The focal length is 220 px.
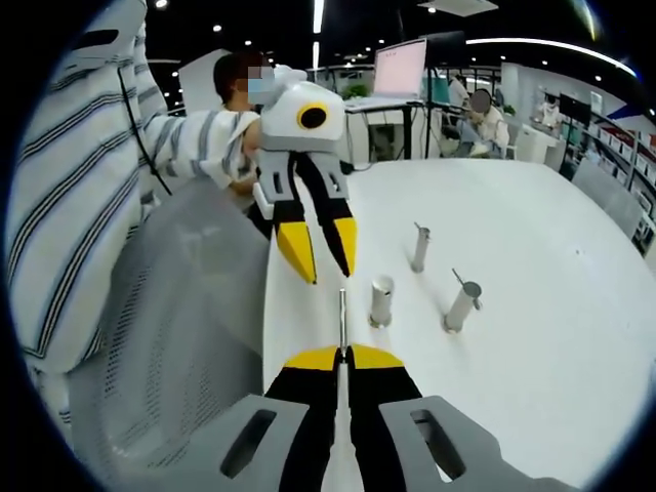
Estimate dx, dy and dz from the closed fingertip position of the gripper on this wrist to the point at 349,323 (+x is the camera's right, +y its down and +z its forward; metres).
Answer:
(0.007, 0.018, 0.103)

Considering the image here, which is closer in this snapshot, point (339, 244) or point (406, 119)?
point (339, 244)

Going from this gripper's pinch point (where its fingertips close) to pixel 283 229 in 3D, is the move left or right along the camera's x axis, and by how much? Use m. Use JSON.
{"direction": "left", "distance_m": 0.044}

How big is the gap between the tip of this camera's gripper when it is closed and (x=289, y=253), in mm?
78

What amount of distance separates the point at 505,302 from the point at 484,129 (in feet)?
7.024

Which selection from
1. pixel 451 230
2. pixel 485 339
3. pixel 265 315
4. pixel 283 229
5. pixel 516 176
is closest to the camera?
pixel 283 229

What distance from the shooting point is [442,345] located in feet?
0.631

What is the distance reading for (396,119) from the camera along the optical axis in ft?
5.573

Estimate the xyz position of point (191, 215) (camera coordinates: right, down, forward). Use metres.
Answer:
(-0.186, -0.043, 0.226)

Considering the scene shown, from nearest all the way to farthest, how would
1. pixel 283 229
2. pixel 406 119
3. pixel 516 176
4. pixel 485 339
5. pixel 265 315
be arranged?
pixel 283 229 → pixel 485 339 → pixel 265 315 → pixel 516 176 → pixel 406 119

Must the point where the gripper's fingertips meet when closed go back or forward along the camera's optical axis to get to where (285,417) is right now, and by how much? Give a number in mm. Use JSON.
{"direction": "back", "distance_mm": 78}

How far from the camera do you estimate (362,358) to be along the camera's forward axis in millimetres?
96

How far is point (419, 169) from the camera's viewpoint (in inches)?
20.72

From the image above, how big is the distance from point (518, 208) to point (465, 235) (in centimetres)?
21.5

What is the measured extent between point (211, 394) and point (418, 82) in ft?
2.794

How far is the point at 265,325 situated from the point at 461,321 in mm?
216

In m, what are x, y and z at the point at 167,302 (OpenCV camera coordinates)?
(-0.176, 0.054, 0.167)

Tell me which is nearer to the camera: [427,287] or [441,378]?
[441,378]

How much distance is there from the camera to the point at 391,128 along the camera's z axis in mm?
2038

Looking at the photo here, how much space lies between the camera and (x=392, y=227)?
349 mm

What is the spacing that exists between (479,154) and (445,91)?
28.08 inches

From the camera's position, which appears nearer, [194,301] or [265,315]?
[194,301]

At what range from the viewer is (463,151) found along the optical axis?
1.676 metres

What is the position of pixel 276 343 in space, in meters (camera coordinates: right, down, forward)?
(-0.069, 0.103, 0.216)

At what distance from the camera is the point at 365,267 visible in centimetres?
28.9

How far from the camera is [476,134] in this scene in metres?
1.578

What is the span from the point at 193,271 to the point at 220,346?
9.3 centimetres
